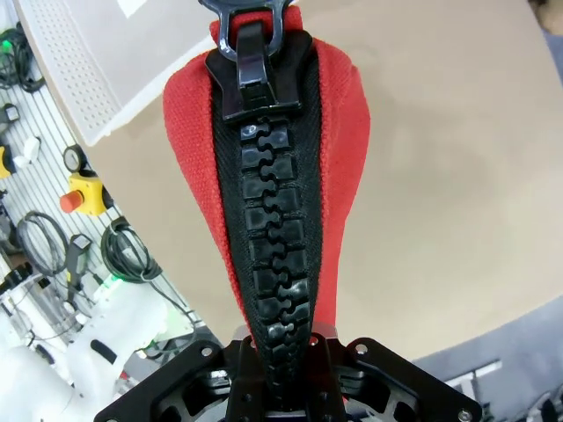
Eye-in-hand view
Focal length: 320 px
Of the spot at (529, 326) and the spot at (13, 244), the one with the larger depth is the spot at (529, 326).
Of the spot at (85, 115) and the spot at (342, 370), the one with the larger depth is the spot at (85, 115).
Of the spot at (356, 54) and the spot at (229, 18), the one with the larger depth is the spot at (356, 54).
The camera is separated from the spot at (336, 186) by ten centimetres.
